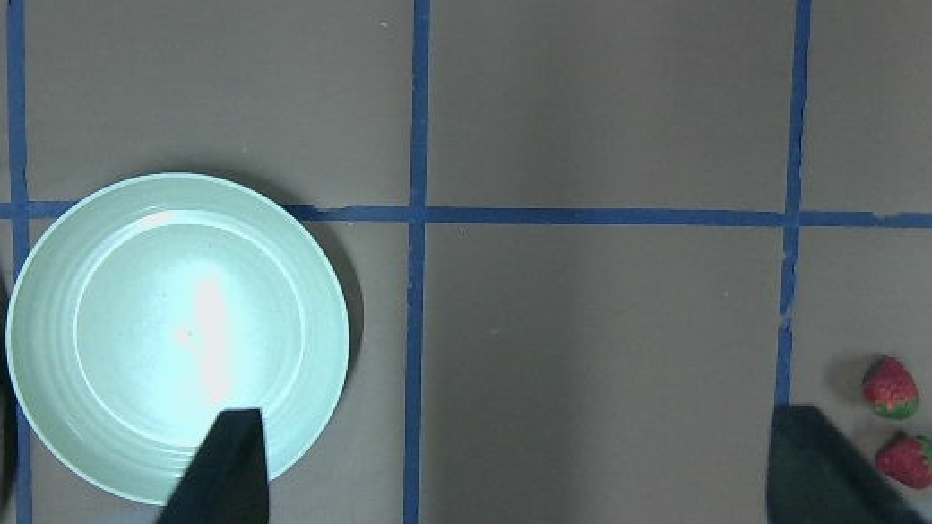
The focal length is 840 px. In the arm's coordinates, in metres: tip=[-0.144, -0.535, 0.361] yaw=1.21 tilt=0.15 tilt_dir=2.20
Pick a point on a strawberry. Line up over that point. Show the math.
Strawberry: at (889, 386)
Where the gripper would land: (439, 242)
Gap right in the picture: about 0.278 m
Gap up in the picture: about -0.093 m
Picture right, in the arm's axes = (cos(yaw), sin(yaw)) = (cos(1.21), sin(1.21)) = (0.353, 0.936)
Picture up, in the arm's axes = (-sin(yaw), cos(yaw)) = (-0.936, 0.353)
Move = gap right * picture right + gap up * picture up = 0.278 * (0.353, 0.936) + (-0.093) * (-0.936, 0.353) = (0.185, 0.227) m
Goal = tip + move = (-0.144, -0.535) + (0.185, 0.227) = (0.041, -0.308) m
Length of the move = sqrt(0.185^2 + 0.227^2) = 0.293 m
Lined up before the move (within 0.02 m)? 0.293 >= 0.02, so no
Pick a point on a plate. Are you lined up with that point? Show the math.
Plate: at (176, 302)
Where the gripper would land: (439, 242)
Gap right in the picture: about -0.159 m
Gap up in the picture: about -0.033 m
Picture right, in the arm's axes = (cos(yaw), sin(yaw)) = (cos(1.21), sin(1.21)) = (0.353, 0.936)
Picture up, in the arm's axes = (-sin(yaw), cos(yaw)) = (-0.936, 0.353)
Move = gap right * picture right + gap up * picture up = -0.159 * (0.353, 0.936) + (-0.033) * (-0.936, 0.353) = (-0.025, -0.160) m
Goal = tip + move = (-0.144, -0.535) + (-0.025, -0.160) = (-0.169, -0.695) m
Length of the move = sqrt((-0.025)^2 + (-0.160)^2) = 0.162 m
Lined up (within 0.02 m)? 0.162 >= 0.02, so no
